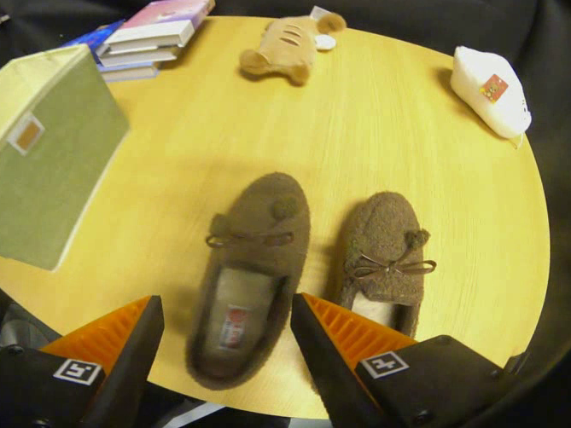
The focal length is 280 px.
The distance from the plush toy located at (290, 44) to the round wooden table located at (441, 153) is 0.295 metres.
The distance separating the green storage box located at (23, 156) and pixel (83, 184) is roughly 0.114 metres.
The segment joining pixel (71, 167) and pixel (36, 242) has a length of 0.114 metres.
